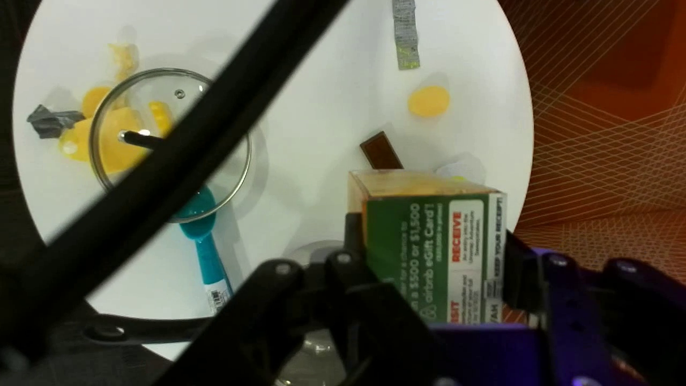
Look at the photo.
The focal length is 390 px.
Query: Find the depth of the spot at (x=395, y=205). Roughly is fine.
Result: I'd estimate 133 mm.
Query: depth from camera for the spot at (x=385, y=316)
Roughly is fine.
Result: Maybe 91 mm.
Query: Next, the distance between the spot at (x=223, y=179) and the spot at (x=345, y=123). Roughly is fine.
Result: Around 160 mm, point to point.
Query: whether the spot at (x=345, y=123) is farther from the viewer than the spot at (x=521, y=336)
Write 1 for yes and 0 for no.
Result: 1
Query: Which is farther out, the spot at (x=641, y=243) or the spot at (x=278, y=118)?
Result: My answer is the spot at (x=641, y=243).
